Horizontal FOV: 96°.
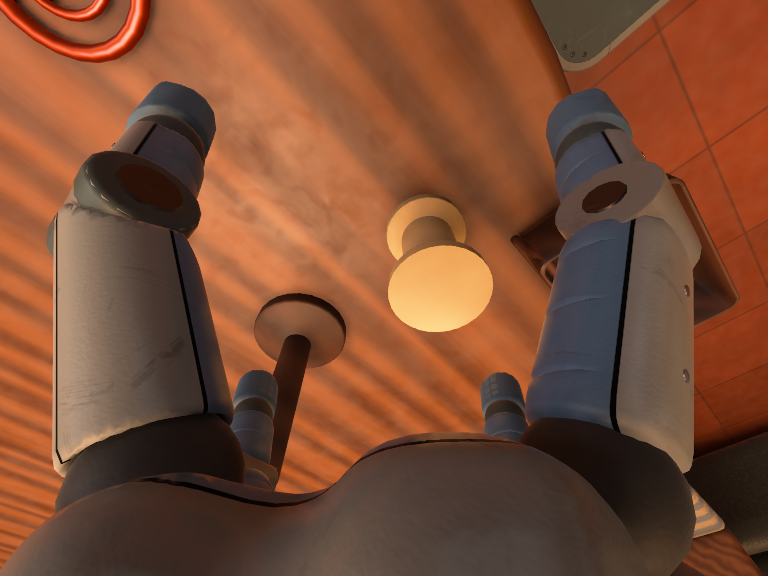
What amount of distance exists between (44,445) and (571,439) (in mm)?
662

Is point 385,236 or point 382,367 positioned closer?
point 385,236

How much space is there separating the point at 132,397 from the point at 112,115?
0.940 feet

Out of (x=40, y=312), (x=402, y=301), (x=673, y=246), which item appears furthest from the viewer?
(x=40, y=312)

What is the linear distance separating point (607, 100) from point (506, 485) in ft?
0.388

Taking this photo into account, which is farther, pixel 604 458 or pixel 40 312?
pixel 40 312

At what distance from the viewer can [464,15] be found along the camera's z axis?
215 mm

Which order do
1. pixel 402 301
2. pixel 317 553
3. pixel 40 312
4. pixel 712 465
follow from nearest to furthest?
pixel 317 553, pixel 402 301, pixel 40 312, pixel 712 465

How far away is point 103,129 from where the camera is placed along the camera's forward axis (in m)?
0.250

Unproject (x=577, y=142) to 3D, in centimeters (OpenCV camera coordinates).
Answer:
(5.2, -3.9, 9.3)

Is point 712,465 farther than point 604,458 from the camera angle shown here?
Yes

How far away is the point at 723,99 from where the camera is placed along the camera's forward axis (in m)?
0.897

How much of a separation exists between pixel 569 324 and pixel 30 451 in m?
0.691

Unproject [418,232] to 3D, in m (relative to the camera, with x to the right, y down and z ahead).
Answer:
(0.025, -0.040, 0.251)

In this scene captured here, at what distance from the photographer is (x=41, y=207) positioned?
282 millimetres

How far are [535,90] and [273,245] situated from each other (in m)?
0.230

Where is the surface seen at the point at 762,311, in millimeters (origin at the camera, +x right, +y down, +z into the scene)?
(1392, 86, 1282)

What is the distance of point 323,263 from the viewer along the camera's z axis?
31.2 centimetres

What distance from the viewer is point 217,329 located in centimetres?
35.4

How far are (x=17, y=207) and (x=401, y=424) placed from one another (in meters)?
0.429

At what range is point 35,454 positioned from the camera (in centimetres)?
47.7

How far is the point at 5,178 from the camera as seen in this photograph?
26.9cm

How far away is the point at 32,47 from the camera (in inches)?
8.76
